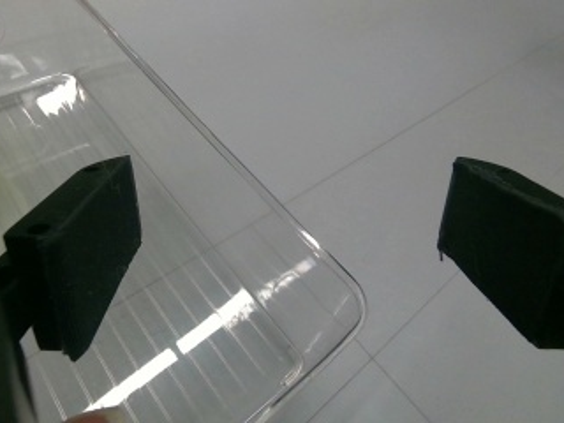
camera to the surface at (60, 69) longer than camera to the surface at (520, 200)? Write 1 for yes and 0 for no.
1
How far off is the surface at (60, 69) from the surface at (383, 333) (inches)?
10.8
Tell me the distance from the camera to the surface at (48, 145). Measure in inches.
8.7
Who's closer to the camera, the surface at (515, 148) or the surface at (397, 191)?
surface at (397, 191)
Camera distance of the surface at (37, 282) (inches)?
2.6
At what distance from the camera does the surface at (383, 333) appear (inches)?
7.4
